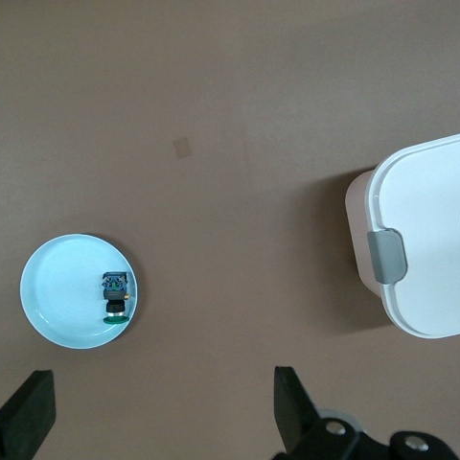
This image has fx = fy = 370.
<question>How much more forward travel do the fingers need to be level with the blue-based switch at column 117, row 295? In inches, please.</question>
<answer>About 15.7 inches.</answer>
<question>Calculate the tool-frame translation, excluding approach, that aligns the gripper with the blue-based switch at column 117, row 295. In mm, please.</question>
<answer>You'd move 101 millimeters to the left and 67 millimeters down.</answer>
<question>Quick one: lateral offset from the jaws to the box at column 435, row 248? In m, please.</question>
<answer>0.296 meters to the right, more or less.</answer>
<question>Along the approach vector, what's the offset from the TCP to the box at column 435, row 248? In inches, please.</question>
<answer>The box at column 435, row 248: 10.6 inches.</answer>
